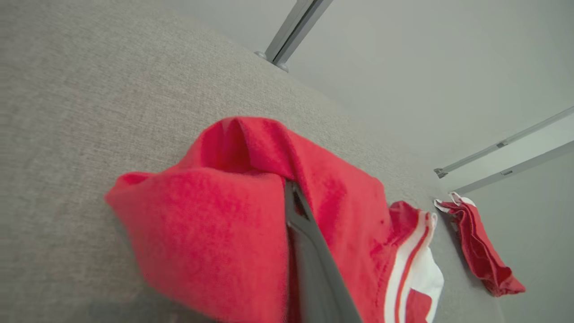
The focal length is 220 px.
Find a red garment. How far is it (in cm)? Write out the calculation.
Position in the image: (489, 269)
Edge pixels: (451, 202), (507, 294)
Apparent size = √((507 − 451)² + (294 − 202)²) = 108 px
Real size ≈ 14.9 cm
Distance from the camera = focal length × real size ÷ apparent size = 220 × 14.9 ÷ 108 = 30.4 cm
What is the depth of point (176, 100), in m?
0.140
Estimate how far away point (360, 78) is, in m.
0.547
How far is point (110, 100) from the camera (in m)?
0.114
